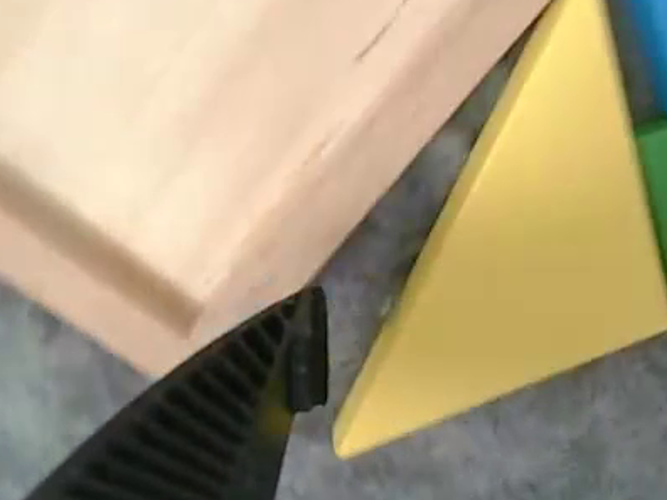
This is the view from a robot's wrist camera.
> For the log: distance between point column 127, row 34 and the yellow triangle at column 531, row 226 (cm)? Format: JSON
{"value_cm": 7.6}
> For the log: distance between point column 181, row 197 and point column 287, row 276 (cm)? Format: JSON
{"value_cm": 2.4}
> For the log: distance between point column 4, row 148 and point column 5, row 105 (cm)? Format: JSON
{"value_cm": 0.8}
